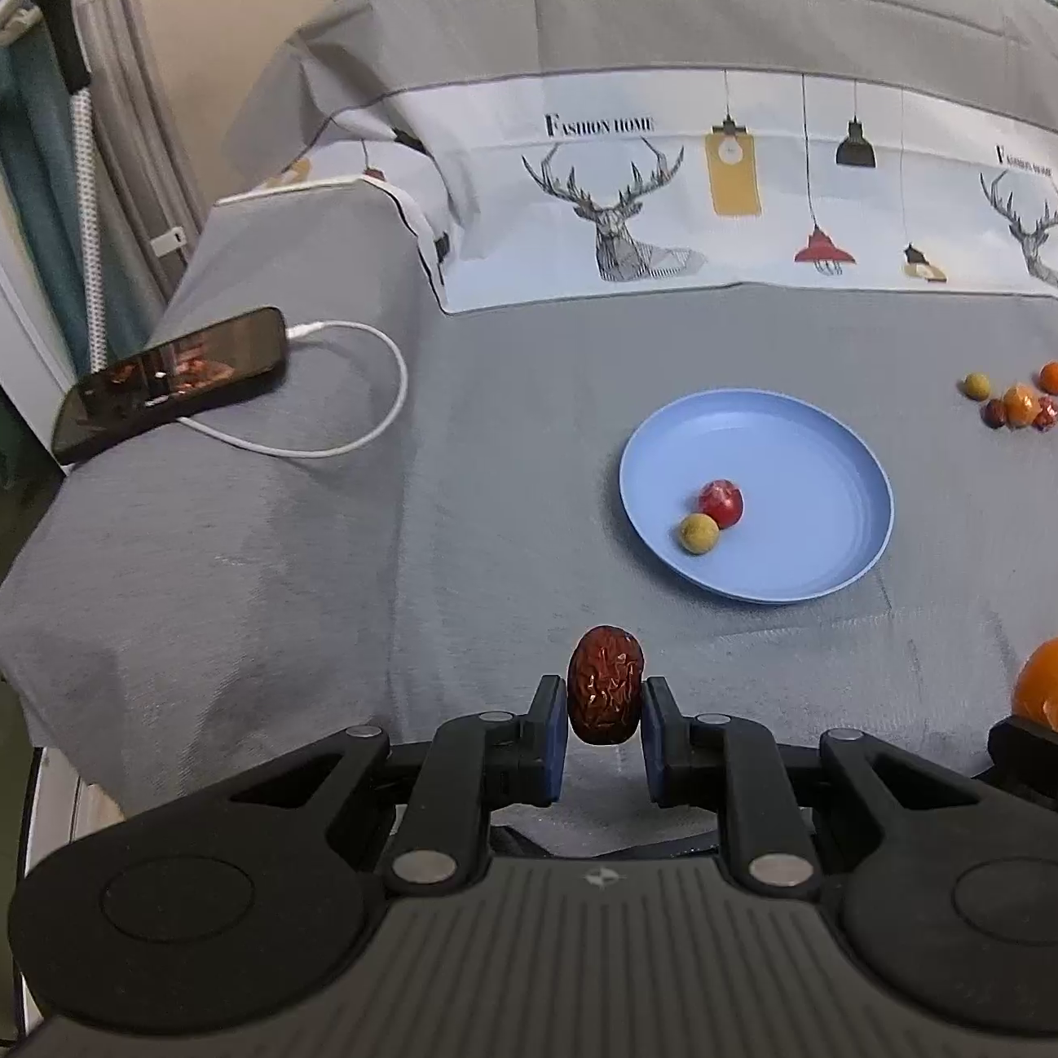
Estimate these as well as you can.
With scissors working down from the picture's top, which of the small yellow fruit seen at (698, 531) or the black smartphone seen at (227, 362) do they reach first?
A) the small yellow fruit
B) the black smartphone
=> B) the black smartphone
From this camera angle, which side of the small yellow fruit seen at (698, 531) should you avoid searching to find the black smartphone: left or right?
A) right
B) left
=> A) right
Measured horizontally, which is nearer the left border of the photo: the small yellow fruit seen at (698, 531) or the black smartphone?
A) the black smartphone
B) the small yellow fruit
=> A) the black smartphone
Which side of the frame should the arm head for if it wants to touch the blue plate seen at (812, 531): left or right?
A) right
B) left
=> A) right
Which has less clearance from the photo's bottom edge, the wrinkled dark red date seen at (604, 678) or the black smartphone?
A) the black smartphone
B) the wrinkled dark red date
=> B) the wrinkled dark red date
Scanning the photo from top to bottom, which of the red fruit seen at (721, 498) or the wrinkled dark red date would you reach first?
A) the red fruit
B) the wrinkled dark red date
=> A) the red fruit
